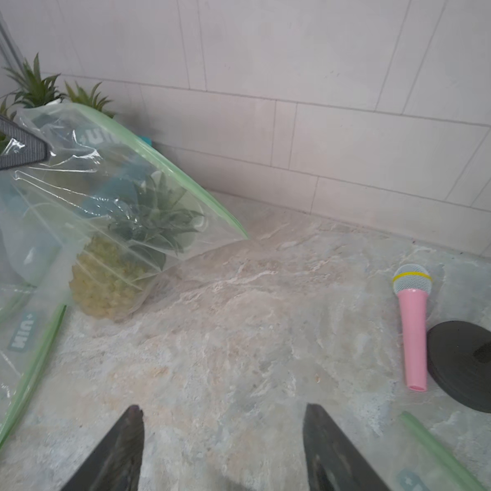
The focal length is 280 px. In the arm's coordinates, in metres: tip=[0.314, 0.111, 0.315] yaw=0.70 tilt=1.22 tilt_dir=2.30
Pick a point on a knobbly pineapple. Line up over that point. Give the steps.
Knobbly pineapple: at (103, 291)
Spot straight below the gripper: below the picture
Error right in the picture ~ -0.191 m
Error up in the picture ~ 0.214 m
Picture right, in the arm's axes = (cos(yaw), sin(yaw)) = (cos(0.70), sin(0.70)) = (0.765, 0.644)
Picture up, in the arm's axes = (-sin(yaw), cos(yaw)) = (-0.644, 0.765)
Move = error right * picture right + error up * picture up = -0.191 * (0.765, 0.644) + 0.214 * (-0.644, 0.765) = (-0.284, 0.041) m
Target = tip + move = (0.314, 0.111) + (-0.284, 0.041) = (0.030, 0.152) m
Distance to move = sqrt((-0.284)**2 + 0.041**2) = 0.287 m
Lined up already (within 0.02 m)? 0.287 >= 0.02, so no
